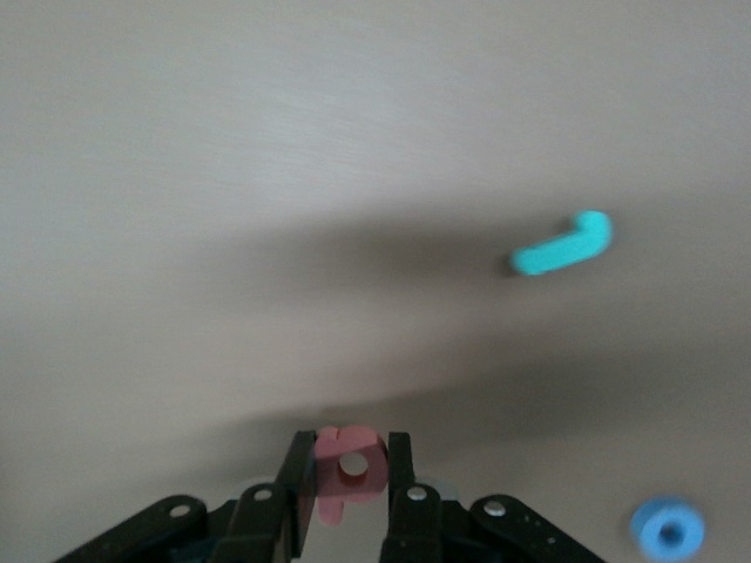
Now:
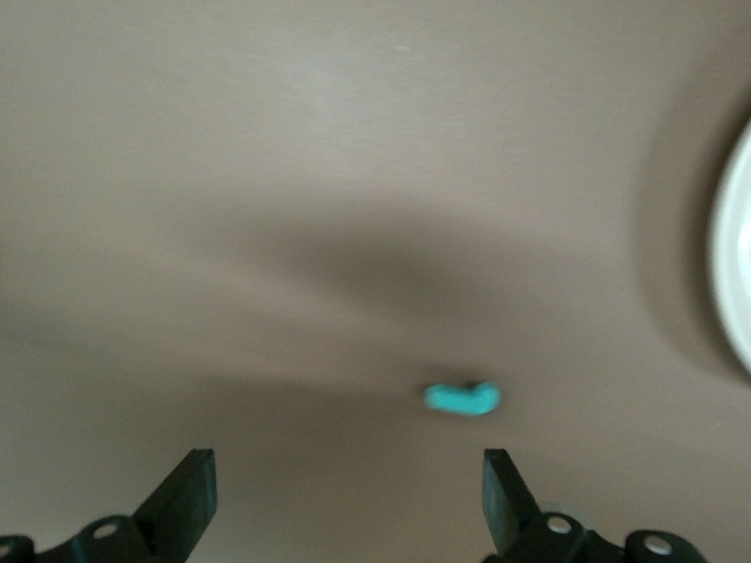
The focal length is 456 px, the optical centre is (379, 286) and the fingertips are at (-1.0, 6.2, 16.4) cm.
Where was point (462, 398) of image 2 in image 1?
[563, 245]
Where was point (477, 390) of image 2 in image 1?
[576, 226]
